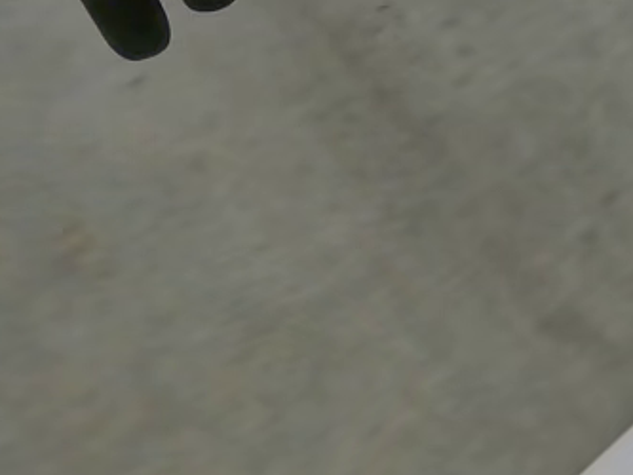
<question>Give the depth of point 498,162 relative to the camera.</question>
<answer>I'd estimate 64.6cm.</answer>
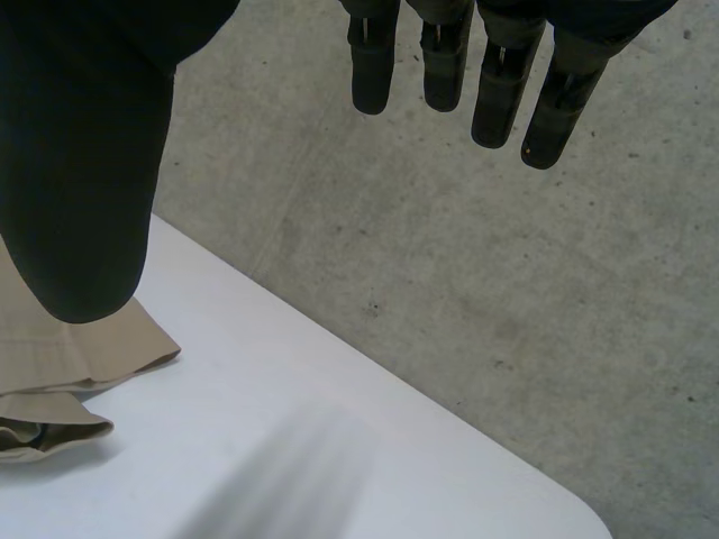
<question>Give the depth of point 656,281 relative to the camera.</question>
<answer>I'd estimate 59.0cm.</answer>
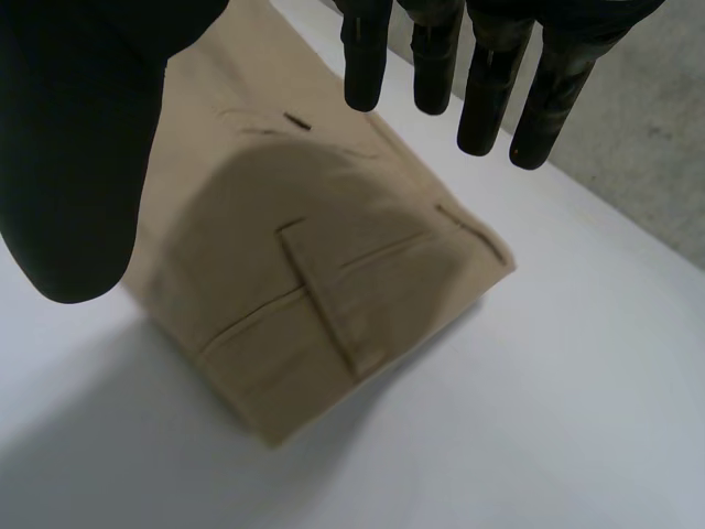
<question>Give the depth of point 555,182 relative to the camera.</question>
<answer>I'd estimate 57.6cm.</answer>
